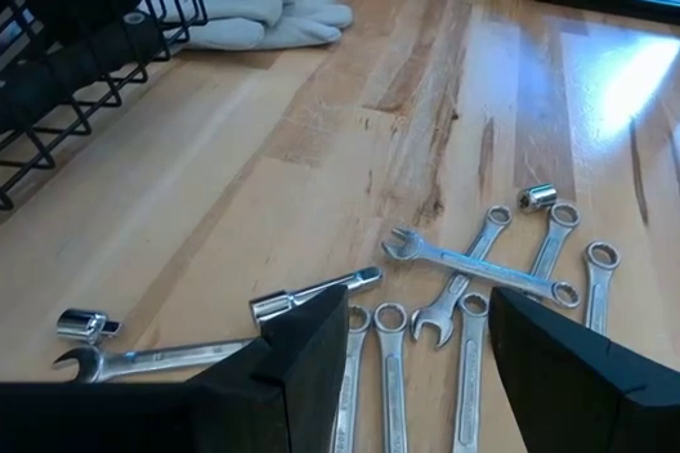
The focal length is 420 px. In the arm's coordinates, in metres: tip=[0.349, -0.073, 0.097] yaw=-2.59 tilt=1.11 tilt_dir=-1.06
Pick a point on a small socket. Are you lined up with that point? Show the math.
Small socket: at (538, 197)
Going straight down, the gripper lands at: (373, 437)
Offset right in the picture ≈ 0.107 m
Offset up in the picture ≈ 0.144 m
Picture right, in the arm's axes = (cos(yaw), sin(yaw)) = (cos(-2.59), sin(-2.59)) = (-0.852, -0.524)
Picture up, in the arm's axes = (-sin(yaw), cos(yaw)) = (0.524, -0.852)
Move = offset right × picture right + offset up × picture up = 0.107 × (-0.852, -0.524) + 0.144 × (0.524, -0.852) = (-0.016, -0.179) m
New position = tip + move = (0.349, -0.073) + (-0.016, -0.179) = (0.333, -0.252) m
Distance to move = √((-0.016)² + (-0.179)²) = 0.180 m
Lined up (within 0.02 m)? 0.180 ≥ 0.02, so no
